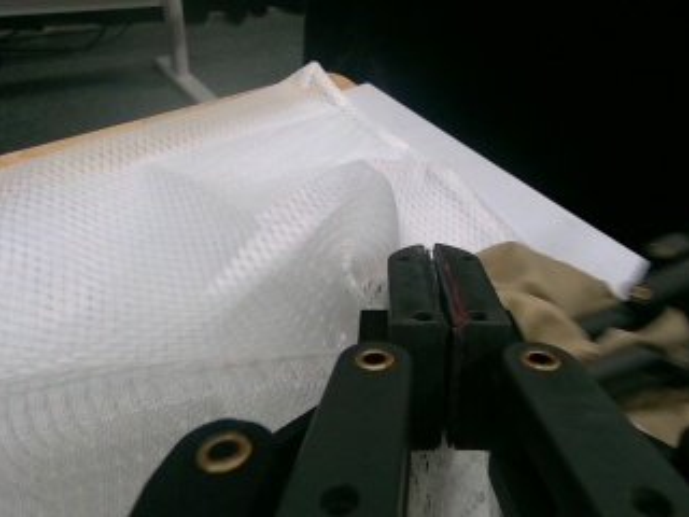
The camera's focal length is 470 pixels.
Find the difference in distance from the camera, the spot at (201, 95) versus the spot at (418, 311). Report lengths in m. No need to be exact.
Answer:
1.5 m
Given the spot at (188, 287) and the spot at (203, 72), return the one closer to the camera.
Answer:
The spot at (188, 287)
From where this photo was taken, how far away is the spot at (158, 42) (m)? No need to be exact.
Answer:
1.8 m
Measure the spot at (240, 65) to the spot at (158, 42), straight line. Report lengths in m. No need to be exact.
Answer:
0.3 m
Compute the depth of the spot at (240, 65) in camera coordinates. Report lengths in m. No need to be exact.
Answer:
1.8 m
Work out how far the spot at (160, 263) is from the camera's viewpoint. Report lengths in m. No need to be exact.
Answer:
0.3 m
